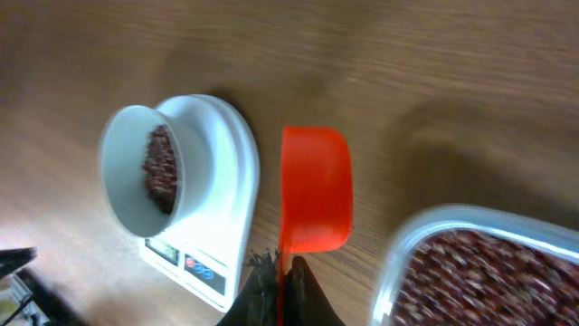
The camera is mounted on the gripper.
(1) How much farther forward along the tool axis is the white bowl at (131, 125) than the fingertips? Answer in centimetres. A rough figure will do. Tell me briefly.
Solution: Approximately 20 cm.
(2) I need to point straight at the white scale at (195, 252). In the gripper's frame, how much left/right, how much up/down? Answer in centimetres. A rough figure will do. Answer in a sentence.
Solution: It's 10 cm to the left and 15 cm down.
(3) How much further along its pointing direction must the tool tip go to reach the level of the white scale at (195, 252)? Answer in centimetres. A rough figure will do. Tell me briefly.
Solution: The white scale at (195, 252): 18 cm.
